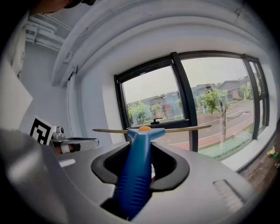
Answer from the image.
**Question:** Tell me if the surface at (139, 121) is nearer to the camera than 200 centimeters. True or false?
**Answer:** True.

**Question:** I'm trying to figure out how much farther back the surface at (182, 59) is than the surface at (133, 164). Any idea?
**Answer:** 57.7 centimeters.

**Question:** depth of the surface at (89, 97)
**Answer:** 78.7 centimeters.

**Question:** Is the surface at (150, 124) in front of the surface at (128, 91), as seen from the camera? True or false?
**Answer:** True.

**Question:** Distance between the surface at (139, 121) and the surface at (89, 97) please
**Answer:** 79.8 centimeters.

**Question:** What's the distance from my viewpoint to the surface at (164, 103)?
**Answer:** 81.3 centimeters.

